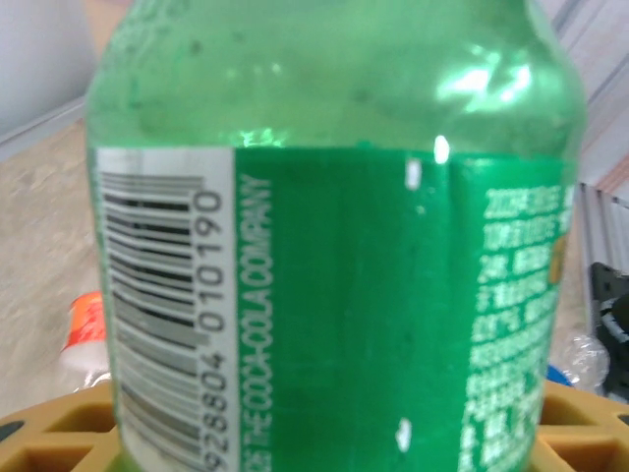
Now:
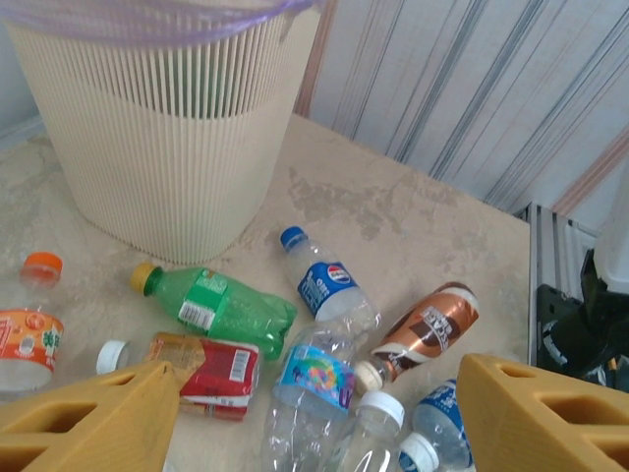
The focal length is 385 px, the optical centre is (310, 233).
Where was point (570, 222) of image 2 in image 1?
[615, 200]
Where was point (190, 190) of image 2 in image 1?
hidden
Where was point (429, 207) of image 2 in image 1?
hidden
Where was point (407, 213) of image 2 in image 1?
hidden
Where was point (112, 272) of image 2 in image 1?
hidden
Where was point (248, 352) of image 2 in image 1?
hidden
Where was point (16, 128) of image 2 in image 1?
[61, 111]
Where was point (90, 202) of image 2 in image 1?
hidden
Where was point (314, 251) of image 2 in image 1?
hidden
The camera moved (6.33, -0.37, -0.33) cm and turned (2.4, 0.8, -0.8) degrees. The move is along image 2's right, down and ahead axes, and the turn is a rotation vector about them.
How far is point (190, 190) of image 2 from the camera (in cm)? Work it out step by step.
Match in image 1: hidden, so can't triangulate
Depth: about 34.7 cm
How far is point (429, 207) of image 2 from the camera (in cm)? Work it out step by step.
Match in image 1: hidden, so can't triangulate
Depth: about 62.0 cm
